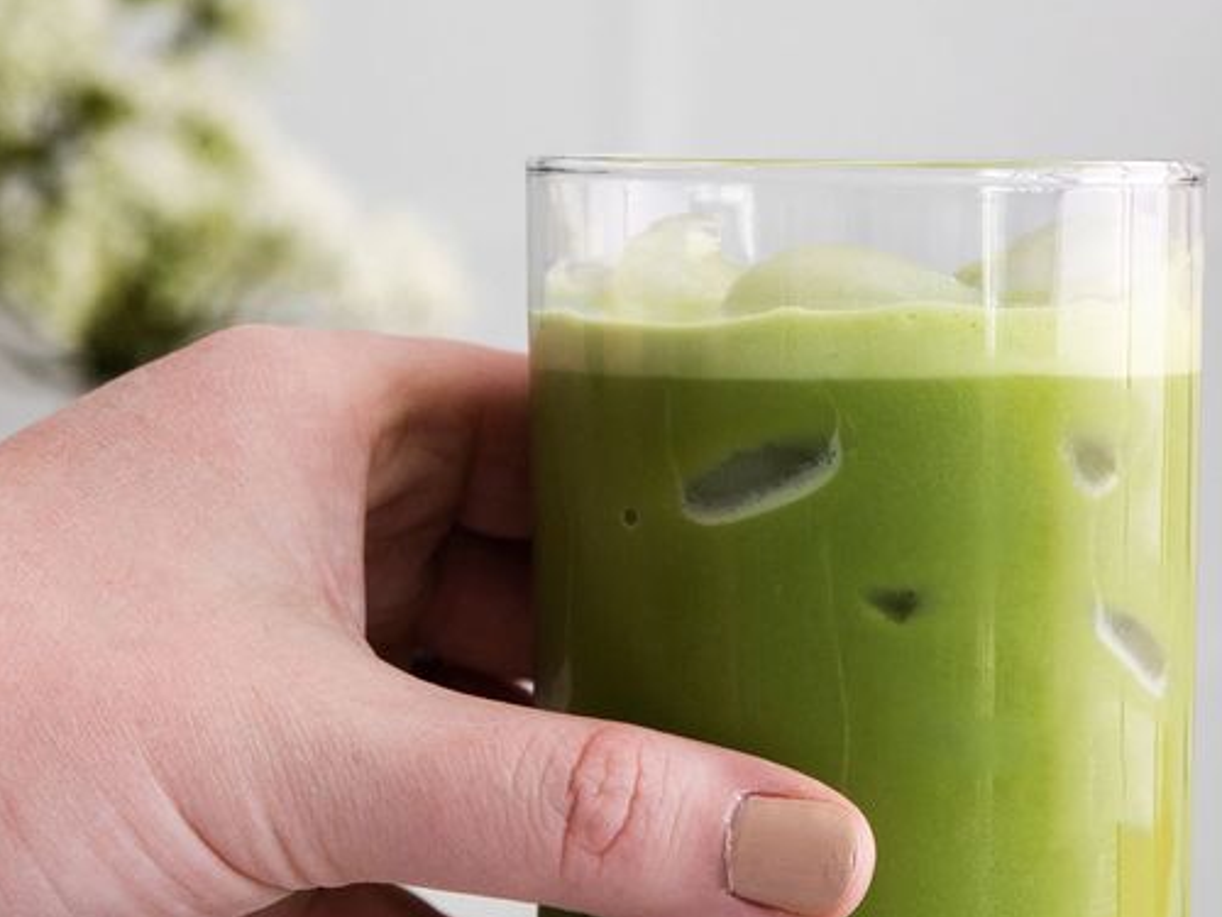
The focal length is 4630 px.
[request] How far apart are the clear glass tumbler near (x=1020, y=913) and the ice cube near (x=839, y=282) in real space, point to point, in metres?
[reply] 0.066
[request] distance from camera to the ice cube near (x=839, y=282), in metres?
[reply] 0.463
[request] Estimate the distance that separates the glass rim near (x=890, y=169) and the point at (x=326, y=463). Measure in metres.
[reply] 0.082
